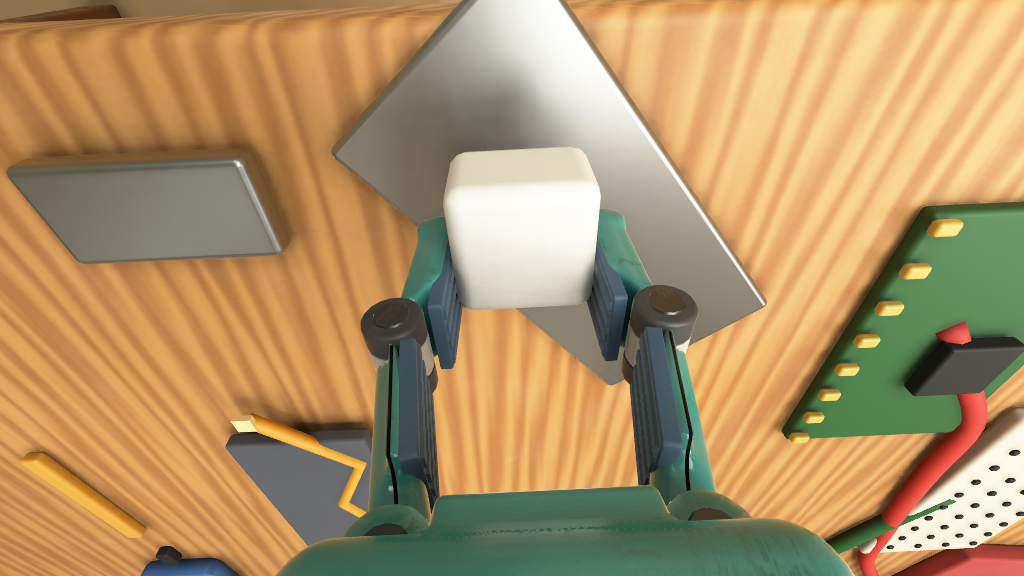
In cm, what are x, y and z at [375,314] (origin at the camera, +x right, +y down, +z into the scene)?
(-3.2, 0.6, 10.2)

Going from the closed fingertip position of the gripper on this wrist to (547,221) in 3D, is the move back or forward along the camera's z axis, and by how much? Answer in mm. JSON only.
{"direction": "back", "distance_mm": 28}

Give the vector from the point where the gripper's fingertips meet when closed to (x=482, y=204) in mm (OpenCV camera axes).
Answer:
(-11, -14, -31)

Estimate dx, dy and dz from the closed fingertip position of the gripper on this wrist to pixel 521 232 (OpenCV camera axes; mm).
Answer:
(-1, -8, -27)

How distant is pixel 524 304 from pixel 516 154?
0.138 ft

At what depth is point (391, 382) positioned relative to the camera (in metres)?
0.088

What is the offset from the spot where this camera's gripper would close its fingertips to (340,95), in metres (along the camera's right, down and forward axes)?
(-0.073, -0.073, 0.040)

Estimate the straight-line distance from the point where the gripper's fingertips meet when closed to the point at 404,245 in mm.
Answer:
106

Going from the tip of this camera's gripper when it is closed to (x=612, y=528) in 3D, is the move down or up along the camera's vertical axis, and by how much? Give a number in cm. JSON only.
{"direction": "down", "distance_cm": 3.6}

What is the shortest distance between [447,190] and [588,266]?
4.3 centimetres

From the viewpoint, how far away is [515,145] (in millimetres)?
183

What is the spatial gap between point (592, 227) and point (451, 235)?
3.6 centimetres

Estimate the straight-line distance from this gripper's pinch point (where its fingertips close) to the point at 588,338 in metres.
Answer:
0.135

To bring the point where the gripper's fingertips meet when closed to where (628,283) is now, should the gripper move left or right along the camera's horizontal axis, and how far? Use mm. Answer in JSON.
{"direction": "right", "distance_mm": 27}

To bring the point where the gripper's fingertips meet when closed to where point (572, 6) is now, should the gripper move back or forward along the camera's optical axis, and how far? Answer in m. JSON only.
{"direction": "forward", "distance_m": 0.028}

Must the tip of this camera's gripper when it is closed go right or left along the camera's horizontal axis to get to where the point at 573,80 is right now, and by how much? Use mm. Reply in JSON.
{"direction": "right", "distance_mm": 20}

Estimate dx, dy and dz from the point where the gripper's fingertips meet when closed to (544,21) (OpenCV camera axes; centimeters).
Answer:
(0.8, -9.0, 1.9)

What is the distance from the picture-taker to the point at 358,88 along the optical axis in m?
0.175

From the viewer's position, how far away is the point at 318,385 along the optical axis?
292 millimetres

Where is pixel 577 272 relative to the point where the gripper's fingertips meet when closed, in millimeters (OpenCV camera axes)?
(14, 2, -18)
